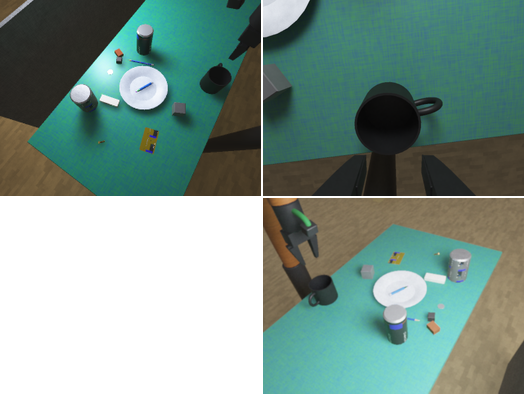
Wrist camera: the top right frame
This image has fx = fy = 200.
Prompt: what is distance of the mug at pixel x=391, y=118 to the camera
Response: 324 mm

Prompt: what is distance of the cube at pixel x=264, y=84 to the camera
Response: 270 mm

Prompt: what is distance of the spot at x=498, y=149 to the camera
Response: 1247 mm

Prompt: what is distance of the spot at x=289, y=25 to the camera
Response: 273 mm

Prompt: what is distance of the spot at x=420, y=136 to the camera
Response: 336 mm

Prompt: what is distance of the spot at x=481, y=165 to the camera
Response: 1275 mm

